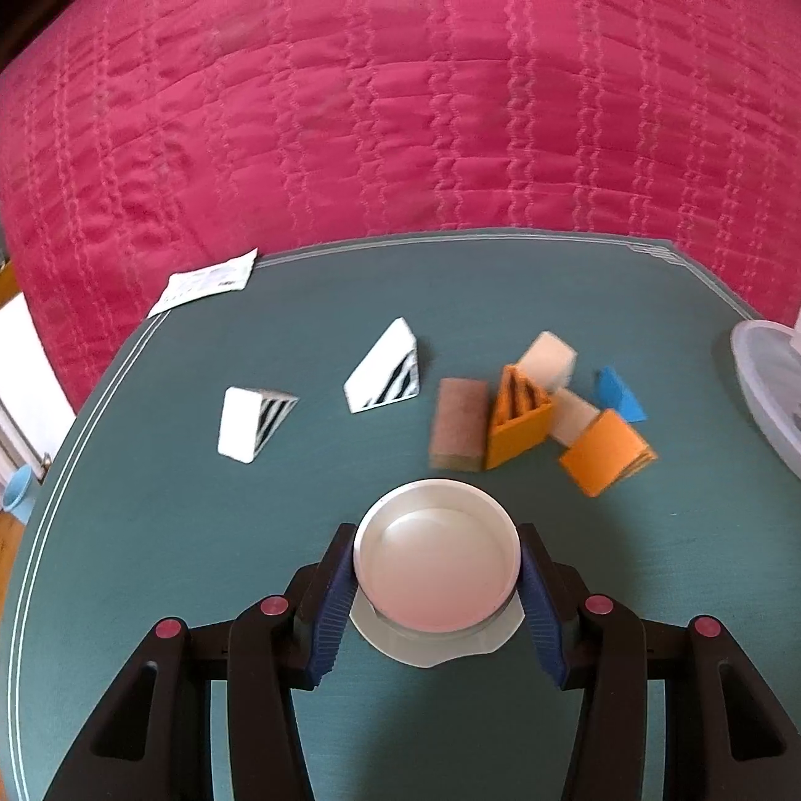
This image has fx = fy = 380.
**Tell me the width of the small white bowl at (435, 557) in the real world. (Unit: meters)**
Approximately 0.045 m.

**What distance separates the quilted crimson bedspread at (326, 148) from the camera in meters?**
Approximately 0.371 m.

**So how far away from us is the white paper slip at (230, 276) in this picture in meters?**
Approximately 0.396 m.

